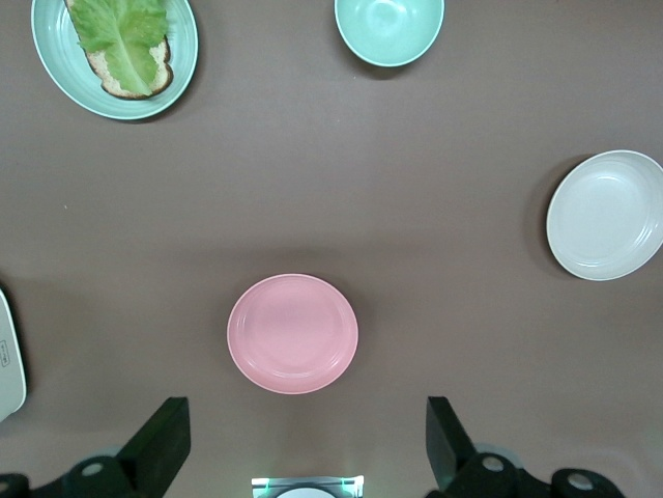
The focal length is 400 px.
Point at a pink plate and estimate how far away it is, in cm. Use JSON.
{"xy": [293, 329], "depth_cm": 63.1}
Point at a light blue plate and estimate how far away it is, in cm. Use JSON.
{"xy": [390, 33], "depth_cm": 52.6}
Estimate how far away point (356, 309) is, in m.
0.633
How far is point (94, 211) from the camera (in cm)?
57.2
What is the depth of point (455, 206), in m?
0.601
